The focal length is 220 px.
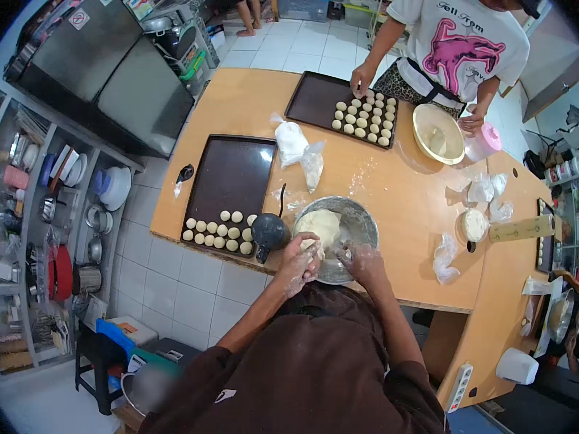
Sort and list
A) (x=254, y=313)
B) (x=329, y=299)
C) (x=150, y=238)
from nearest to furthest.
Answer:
1. (x=254, y=313)
2. (x=329, y=299)
3. (x=150, y=238)

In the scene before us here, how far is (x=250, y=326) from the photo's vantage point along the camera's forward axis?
15.34 inches

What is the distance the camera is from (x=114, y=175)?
1248 mm

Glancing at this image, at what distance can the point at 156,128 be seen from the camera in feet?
4.665

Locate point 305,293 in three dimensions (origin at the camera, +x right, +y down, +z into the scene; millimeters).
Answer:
(38, 177, 491)

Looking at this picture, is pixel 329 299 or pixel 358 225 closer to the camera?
pixel 329 299

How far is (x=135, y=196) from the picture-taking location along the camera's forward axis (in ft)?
4.751

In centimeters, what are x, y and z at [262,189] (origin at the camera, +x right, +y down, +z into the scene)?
(-8.2, -8.2, 65.9)

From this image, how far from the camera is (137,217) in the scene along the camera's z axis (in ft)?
4.690

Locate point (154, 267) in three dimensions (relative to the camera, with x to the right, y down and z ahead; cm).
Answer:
(-99.1, 36.4, 139.0)

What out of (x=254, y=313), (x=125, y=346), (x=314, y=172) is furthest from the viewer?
(x=125, y=346)

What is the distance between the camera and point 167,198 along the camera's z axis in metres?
0.677

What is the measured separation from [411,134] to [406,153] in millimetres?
92

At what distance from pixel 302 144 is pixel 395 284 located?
20.21 inches

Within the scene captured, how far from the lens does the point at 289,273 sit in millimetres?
417

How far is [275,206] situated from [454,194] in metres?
0.629

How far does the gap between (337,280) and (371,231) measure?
0.515ft

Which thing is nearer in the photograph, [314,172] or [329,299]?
[329,299]

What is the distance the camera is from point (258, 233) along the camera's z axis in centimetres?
52.0

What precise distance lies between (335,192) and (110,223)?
1620 mm

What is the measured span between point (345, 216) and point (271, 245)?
0.747ft

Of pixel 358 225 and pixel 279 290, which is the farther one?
pixel 358 225

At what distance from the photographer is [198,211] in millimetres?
657
